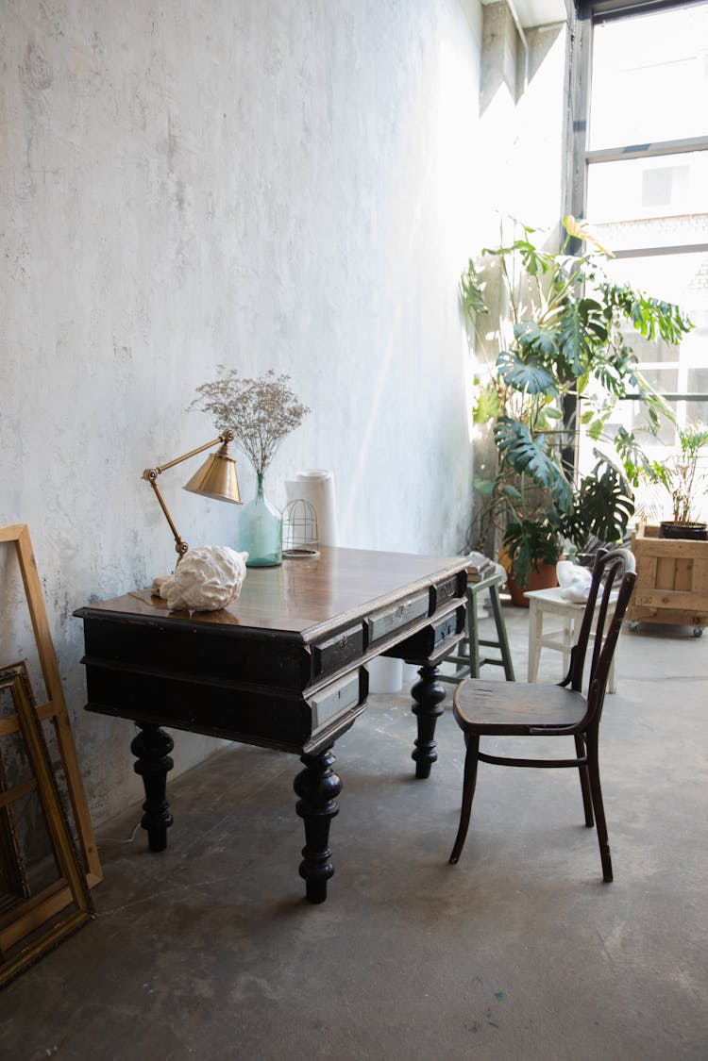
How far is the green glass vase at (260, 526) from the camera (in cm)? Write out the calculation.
Edge pixels: (260, 474), (260, 567)
Actual size: about 29.9 cm
Apparent size = 567 - 474 = 93 px
Focal length: about 810 px
Depth = focal length * actual size / apparent size = 810 * 29.9 / 93 = 260.4 cm
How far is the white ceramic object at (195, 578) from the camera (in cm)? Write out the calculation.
Edge pixels: (155, 580), (244, 580)
Actual size: about 21.4 cm
Apparent size = 244 - 155 = 89 px
Depth = focal length * actual size / apparent size = 810 * 21.4 / 89 = 194.8 cm
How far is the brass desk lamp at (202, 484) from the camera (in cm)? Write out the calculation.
Edge pixels: (141, 478), (233, 435)
Actual size: about 28.4 cm
Apparent size = sqrt((233 - 141)^2 + (478 - 435)^2) = 102 px
Depth = focal length * actual size / apparent size = 810 * 28.4 / 102 = 225.5 cm
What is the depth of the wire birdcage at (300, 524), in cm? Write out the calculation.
Edge pixels: (300, 499), (299, 558)
Actual size: about 22.5 cm
Apparent size = sqrt((300 - 299)^2 + (558 - 499)^2) = 59 px
Depth = focal length * actual size / apparent size = 810 * 22.5 / 59 = 308.9 cm
